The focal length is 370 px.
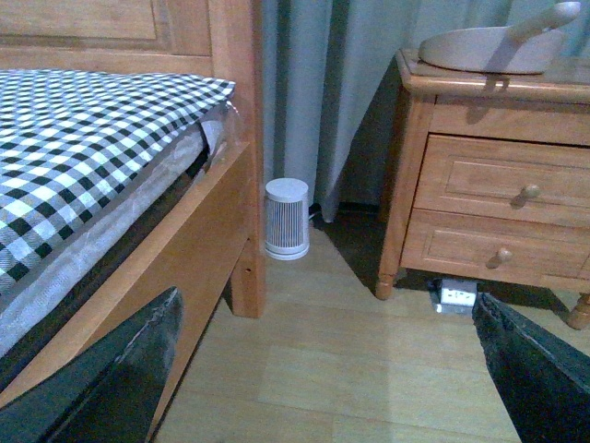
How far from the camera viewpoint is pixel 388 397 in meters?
0.663

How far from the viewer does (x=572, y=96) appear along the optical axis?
1.800ft

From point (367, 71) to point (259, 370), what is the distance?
727mm

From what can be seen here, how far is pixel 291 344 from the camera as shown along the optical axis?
2.482 feet

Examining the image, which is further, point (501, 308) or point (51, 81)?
point (51, 81)

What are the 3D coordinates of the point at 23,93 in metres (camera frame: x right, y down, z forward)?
(-0.309, -0.151, 0.416)

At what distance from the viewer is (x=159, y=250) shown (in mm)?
328

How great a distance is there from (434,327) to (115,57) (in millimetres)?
782

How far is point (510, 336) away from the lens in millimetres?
85

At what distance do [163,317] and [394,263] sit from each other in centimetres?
75.6

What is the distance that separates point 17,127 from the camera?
30.3 centimetres

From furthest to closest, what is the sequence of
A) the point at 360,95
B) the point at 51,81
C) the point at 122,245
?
the point at 360,95
the point at 51,81
the point at 122,245

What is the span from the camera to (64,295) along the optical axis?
0.810 ft

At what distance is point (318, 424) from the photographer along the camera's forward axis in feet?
2.038

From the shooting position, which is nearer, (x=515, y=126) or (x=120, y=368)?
(x=120, y=368)

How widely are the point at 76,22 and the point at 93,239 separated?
439 mm

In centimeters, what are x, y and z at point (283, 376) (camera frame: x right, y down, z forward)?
(-2.1, 28.4, 69.8)

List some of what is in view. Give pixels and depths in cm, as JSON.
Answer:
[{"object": "black-and-white checked cover", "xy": [84, 137], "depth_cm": 28.8}]
